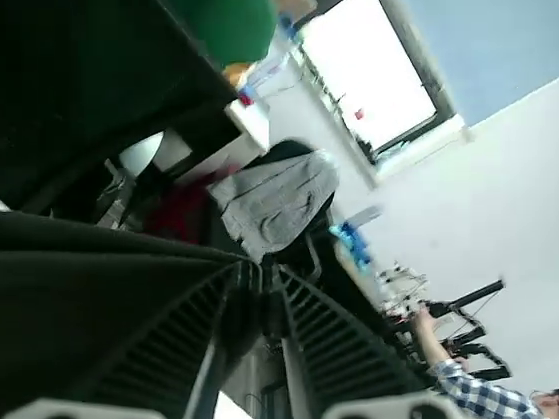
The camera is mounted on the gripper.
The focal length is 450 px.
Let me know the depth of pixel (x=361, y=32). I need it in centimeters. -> 281.4 cm.
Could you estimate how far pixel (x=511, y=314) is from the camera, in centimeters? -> 336.0 cm.
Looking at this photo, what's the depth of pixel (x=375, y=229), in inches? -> 128.4 in.
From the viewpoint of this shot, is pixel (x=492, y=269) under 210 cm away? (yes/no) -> No.
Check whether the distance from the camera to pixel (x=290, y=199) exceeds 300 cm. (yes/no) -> No.
